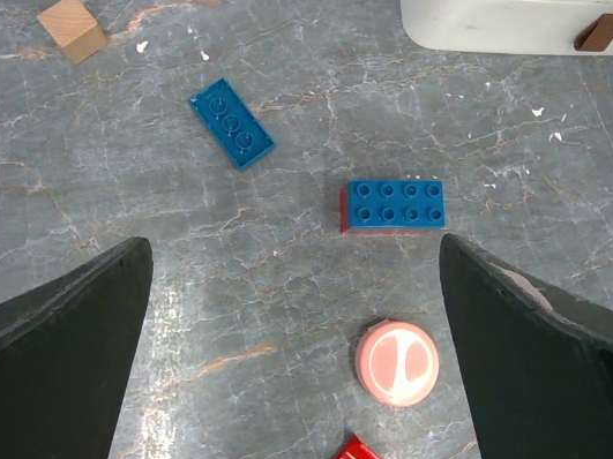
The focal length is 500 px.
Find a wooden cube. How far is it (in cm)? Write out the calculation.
Location: (73, 28)
Opposite edges: (57, 41), (90, 15)
Span in pixels = sqrt((90 - 57)**2 + (41 - 15)**2) = 42 px
True span ~ 2.9 cm
Distance = focal length * true span / span in pixels = 500 * 2.9 / 42 = 34.5 cm
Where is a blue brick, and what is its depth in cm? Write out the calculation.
Location: (218, 106)
Opposite edges: (205, 89), (259, 159)
Span in pixels = sqrt((259 - 205)**2 + (159 - 89)**2) = 88 px
True span ~ 6.4 cm
Distance = focal length * true span / span in pixels = 500 * 6.4 / 88 = 36.4 cm
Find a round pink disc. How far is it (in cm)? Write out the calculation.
Location: (395, 351)
Opposite edges: (397, 322), (397, 406)
Span in pixels = 406 - 322 = 84 px
True span ~ 5.4 cm
Distance = focal length * true span / span in pixels = 500 * 5.4 / 84 = 32.1 cm
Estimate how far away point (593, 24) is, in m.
0.36
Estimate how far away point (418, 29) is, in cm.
38.6
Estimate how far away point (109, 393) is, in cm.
11.4
